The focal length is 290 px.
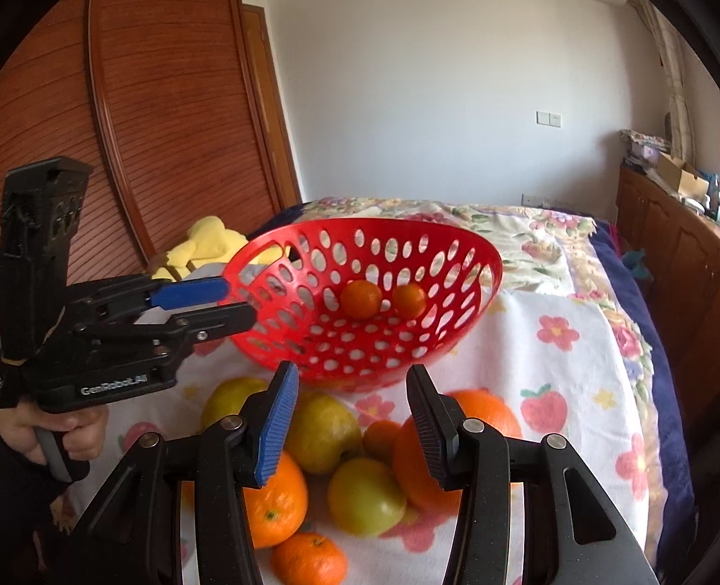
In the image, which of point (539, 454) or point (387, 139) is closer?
point (539, 454)

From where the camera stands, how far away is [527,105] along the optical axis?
1.319 meters

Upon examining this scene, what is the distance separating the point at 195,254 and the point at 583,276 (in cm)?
116.4

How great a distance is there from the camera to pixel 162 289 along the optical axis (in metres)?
0.164

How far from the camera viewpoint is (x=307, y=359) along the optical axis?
0.938 ft

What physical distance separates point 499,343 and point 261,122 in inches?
51.48

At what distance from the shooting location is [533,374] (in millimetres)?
230

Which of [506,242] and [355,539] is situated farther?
[506,242]

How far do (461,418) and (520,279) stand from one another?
0.828 metres

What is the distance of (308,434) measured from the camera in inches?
6.57

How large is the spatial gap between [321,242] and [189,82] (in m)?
0.972

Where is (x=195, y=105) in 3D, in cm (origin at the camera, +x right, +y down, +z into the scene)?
(-59.8, -68.7, 77.0)

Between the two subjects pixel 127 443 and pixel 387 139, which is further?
pixel 387 139

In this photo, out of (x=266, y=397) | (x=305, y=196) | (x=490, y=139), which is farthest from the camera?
(x=305, y=196)

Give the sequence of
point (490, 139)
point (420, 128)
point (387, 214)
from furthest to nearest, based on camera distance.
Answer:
1. point (420, 128)
2. point (490, 139)
3. point (387, 214)

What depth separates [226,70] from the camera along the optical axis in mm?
831

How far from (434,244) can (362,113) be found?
75.69 inches

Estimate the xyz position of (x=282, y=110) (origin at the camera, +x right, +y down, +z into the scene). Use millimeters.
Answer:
(-613, -1453, 1920)

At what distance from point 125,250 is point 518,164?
215.1 centimetres

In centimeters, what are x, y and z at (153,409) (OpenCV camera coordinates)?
(-22.9, 13.1, 24.3)

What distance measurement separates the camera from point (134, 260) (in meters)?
0.724

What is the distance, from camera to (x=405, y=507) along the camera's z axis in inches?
5.45

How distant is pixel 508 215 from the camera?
1.098 metres
